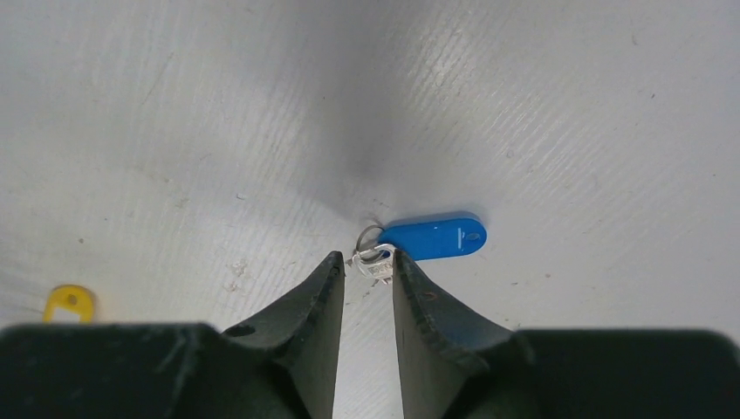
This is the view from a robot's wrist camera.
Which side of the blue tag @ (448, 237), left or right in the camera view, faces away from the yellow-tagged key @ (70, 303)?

right

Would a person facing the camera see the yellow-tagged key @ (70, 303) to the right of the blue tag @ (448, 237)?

yes

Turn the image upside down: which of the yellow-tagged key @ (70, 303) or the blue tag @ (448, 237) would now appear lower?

the blue tag

